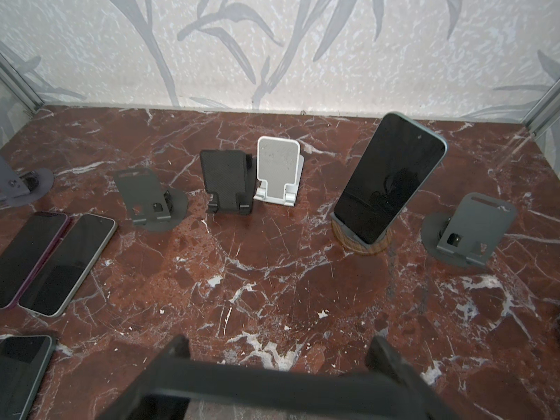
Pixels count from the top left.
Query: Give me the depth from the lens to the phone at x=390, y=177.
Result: 0.271 m
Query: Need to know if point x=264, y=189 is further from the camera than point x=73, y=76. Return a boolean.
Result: False
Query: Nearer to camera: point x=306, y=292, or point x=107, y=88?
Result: Point x=306, y=292
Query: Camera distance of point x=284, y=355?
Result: 0.291 m
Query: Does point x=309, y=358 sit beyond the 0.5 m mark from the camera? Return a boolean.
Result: False
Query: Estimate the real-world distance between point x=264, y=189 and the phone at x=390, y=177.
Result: 0.199 m
